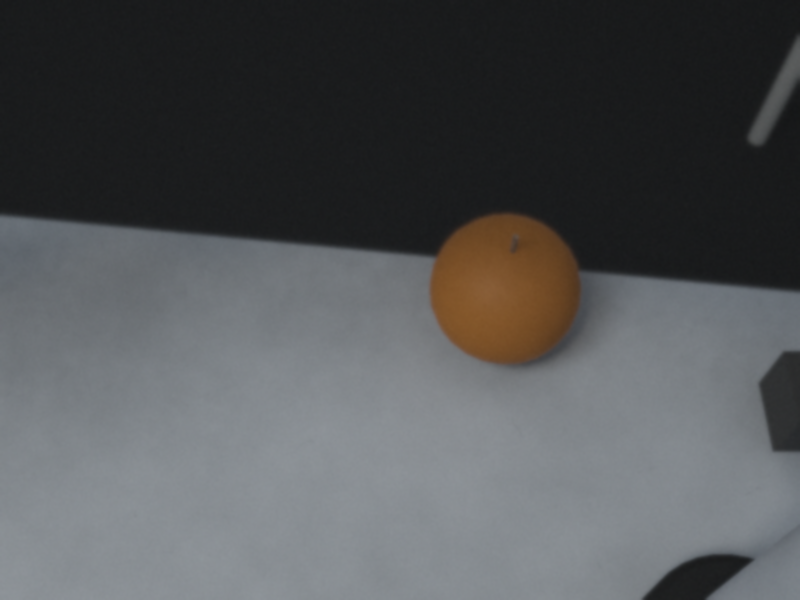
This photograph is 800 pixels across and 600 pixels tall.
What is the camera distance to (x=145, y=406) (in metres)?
0.41

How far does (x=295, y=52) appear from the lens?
1616 millimetres

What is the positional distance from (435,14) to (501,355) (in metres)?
1.38

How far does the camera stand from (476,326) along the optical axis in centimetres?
38.3

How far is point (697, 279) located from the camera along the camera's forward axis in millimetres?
1393

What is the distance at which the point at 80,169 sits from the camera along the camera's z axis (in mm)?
1480

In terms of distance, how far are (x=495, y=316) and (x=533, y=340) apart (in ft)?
0.07

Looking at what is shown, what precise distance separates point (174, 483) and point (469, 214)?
1.09 m

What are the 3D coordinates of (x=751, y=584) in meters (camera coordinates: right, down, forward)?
(0.101, 0.082, 0.271)

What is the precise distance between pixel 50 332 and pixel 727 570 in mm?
302

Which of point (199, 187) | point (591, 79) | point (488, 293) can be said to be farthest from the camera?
point (591, 79)

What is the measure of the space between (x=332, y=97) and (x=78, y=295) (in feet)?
3.86

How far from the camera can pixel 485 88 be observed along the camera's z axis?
5.183 ft

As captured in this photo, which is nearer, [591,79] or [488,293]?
[488,293]

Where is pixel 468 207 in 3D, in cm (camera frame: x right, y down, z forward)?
(10.6, -14.3, 145.4)

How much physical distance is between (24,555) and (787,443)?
315mm

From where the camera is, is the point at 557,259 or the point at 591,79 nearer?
the point at 557,259

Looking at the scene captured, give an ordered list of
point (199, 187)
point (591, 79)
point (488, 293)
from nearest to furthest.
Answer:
point (488, 293)
point (199, 187)
point (591, 79)

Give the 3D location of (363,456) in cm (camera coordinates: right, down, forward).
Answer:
(-1.5, 6.6, 40.0)

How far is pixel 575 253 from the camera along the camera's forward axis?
1.41 m

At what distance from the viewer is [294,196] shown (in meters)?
1.46

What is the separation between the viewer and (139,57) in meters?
1.60
